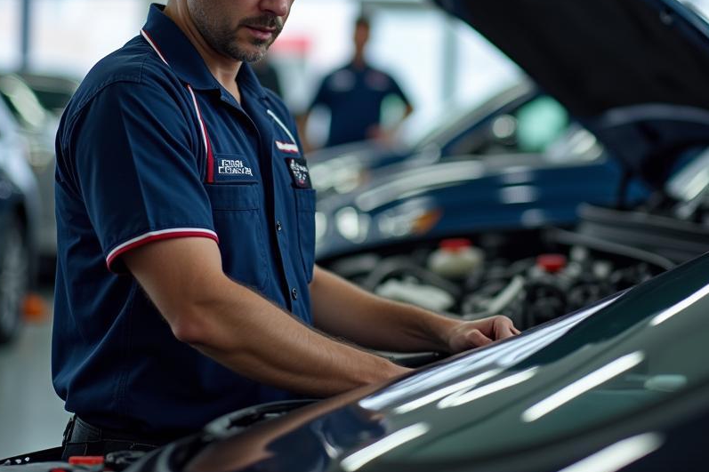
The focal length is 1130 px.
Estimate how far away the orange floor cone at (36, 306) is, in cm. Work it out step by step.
Endpoints: (35, 293), (35, 323)
Real size ≈ 17.3 cm
Apparent size = 323 - 293 = 30 px
Depth = focal length · real size / apparent size = 1130 · 17.3 / 30 = 651.6 cm
